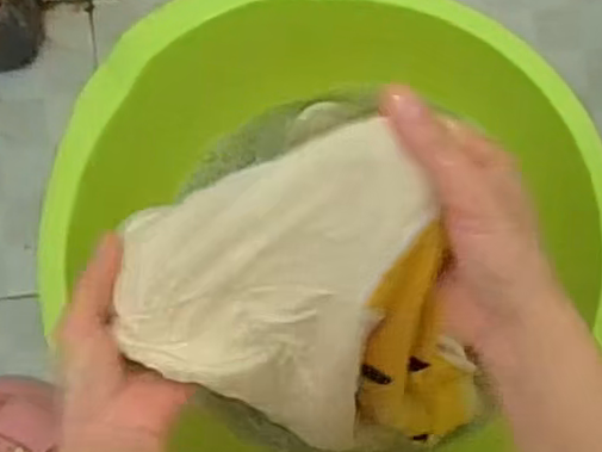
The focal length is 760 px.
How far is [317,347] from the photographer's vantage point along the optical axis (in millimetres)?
414

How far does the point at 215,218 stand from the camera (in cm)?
42.4

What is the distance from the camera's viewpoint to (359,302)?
1.230ft

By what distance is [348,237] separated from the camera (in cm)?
37.6

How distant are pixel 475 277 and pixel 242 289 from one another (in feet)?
0.45

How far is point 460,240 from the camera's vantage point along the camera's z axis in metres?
0.33

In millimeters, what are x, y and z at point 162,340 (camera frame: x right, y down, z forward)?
(-74, 65, 446)

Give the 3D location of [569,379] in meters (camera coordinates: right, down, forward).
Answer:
(0.121, 0.070, 0.323)

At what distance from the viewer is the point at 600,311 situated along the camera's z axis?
0.56 m

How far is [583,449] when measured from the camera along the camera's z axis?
316 millimetres

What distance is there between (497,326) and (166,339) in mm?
196

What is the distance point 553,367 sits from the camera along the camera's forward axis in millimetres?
326

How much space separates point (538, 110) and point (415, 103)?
30.5cm

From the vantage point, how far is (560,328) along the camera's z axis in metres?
0.33

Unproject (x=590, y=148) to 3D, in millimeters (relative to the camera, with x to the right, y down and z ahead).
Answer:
(228, -62, 571)

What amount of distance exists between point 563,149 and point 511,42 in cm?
9.7
